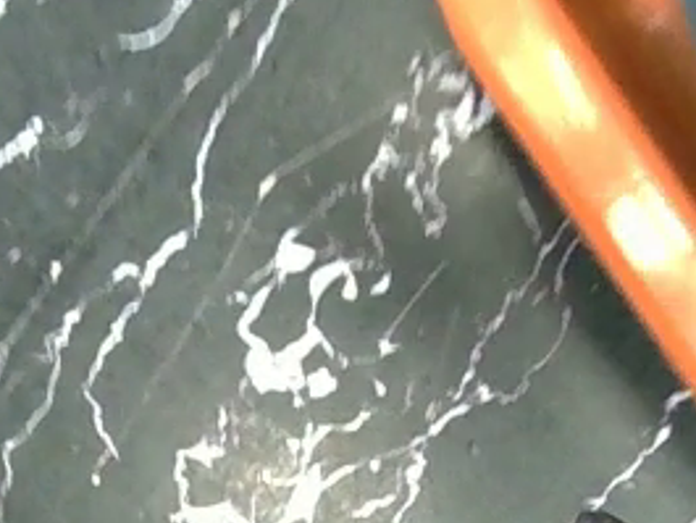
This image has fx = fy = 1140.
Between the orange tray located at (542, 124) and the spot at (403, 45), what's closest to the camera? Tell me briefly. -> The nearer one is the orange tray located at (542, 124).
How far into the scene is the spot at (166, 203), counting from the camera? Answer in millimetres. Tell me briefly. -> 306 millimetres.
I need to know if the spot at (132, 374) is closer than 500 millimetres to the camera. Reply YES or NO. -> YES
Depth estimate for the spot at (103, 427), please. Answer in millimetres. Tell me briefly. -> It's 312 millimetres away.
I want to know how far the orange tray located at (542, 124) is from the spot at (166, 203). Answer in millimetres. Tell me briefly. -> approx 143 millimetres
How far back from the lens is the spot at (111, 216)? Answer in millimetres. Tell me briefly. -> The depth is 308 millimetres.
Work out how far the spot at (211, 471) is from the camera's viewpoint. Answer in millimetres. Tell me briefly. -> It's roughly 308 millimetres from the lens.
